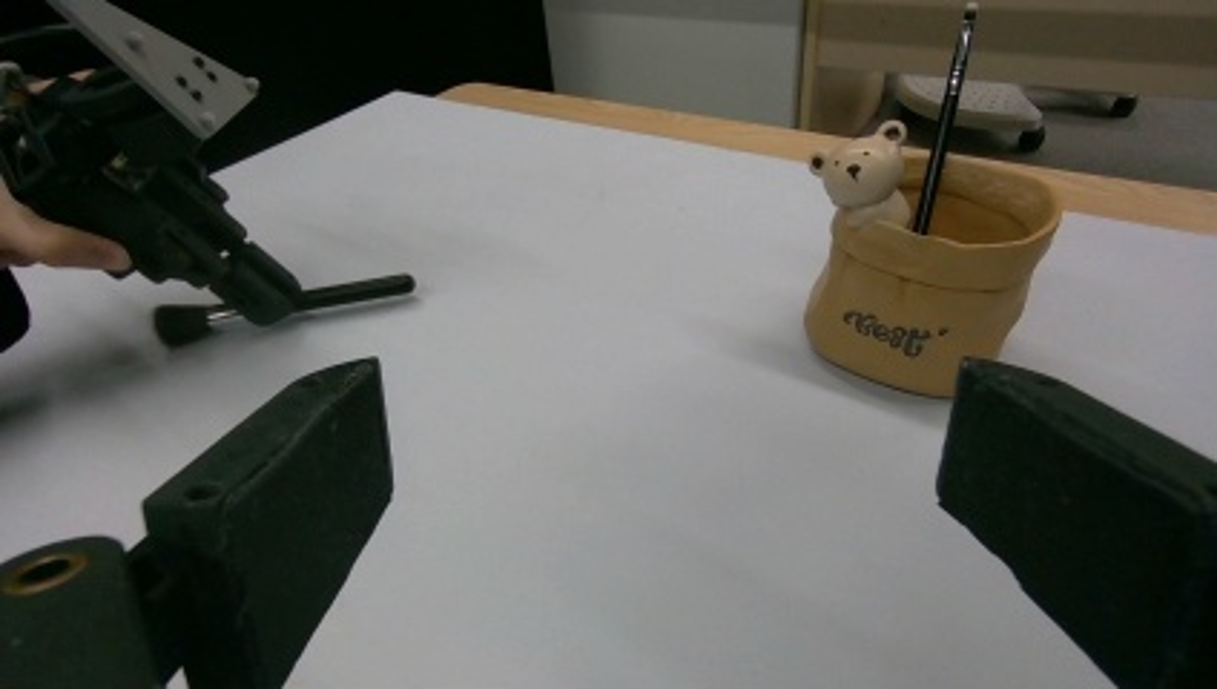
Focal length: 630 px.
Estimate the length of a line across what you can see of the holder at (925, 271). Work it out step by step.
Real size ≈ 9.7 cm
Edge pixels: (859, 375), (946, 160)
Size in pixels = √((946 - 859)² + (375 - 160)²) = 232 px
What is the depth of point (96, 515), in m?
0.267
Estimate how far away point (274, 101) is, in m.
1.131
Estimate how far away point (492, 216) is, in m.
0.432
